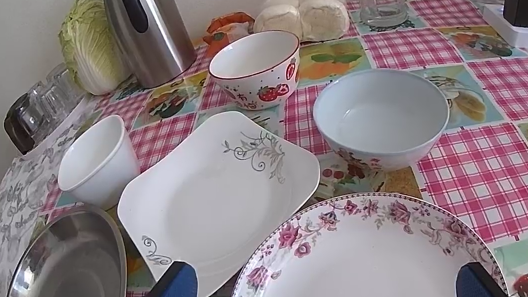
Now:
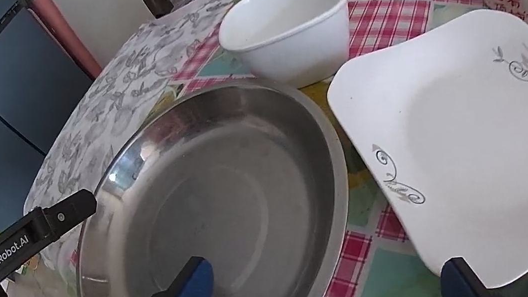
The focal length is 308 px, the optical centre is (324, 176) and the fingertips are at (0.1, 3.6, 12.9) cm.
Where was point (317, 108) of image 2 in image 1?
[113, 222]
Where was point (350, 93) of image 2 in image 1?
[129, 207]
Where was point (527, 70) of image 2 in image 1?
[245, 151]
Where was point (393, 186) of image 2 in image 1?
[151, 257]
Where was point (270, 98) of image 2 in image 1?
[92, 218]
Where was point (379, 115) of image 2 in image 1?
[147, 216]
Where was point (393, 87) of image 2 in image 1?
[156, 194]
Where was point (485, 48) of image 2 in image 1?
[217, 145]
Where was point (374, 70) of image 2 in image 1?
[143, 186]
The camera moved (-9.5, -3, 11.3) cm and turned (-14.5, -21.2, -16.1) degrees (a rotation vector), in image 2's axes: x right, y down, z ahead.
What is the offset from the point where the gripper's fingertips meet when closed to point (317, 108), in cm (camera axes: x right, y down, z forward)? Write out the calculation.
In image 1: (113, 222)
Lens distortion: too large to triangulate
Depth by eye: about 18.6 cm
Right of the camera = (x - centre x) * depth / focal length = (317 - 324) * 18.6 / 308 = -0.4 cm
Down from the camera = (y - centre y) * depth / focal length = (108 - 176) * 18.6 / 308 = -4.1 cm
From the fingertips = (right, down, depth) - fingertips = (-0.4, -4.1, 18.6) - (0.1, 3.6, 12.9) = (-0.5, -7.7, 5.7) cm
Between the fingers? no
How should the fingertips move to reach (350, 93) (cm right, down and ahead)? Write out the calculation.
In image 1: (129, 207)
Lens distortion: too large to triangulate
Depth by eye: about 19.1 cm
Right of the camera: about 1.6 cm
Down from the camera: about -5.3 cm
From the fingertips = (right, down, depth) - fingertips = (1.6, -5.3, 19.1) - (0.1, 3.6, 12.9) = (1.5, -8.9, 6.2) cm
Between the fingers? no
